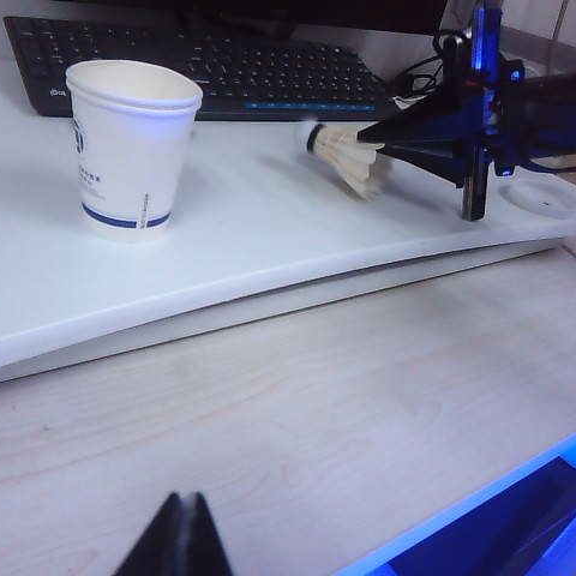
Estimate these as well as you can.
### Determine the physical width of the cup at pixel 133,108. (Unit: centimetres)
Maybe 6.0 centimetres.

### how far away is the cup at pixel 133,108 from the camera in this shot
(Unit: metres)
It's about 0.278 metres away.

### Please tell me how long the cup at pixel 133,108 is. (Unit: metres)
Around 0.103 metres long.

